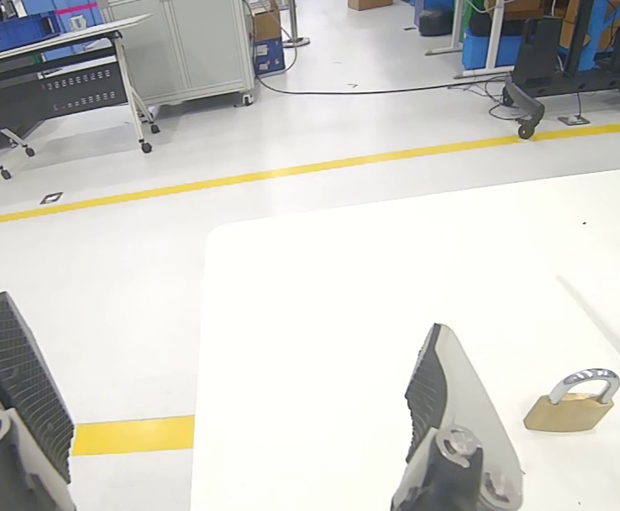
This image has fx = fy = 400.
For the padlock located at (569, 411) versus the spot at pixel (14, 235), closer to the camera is the padlock located at (569, 411).
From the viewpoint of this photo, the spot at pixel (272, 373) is 336 mm away.
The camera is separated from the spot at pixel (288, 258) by 454 mm.
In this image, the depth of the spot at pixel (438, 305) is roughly 392 mm.
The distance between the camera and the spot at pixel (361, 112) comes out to 2834 mm.
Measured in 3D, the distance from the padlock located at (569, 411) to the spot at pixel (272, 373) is 211 mm.
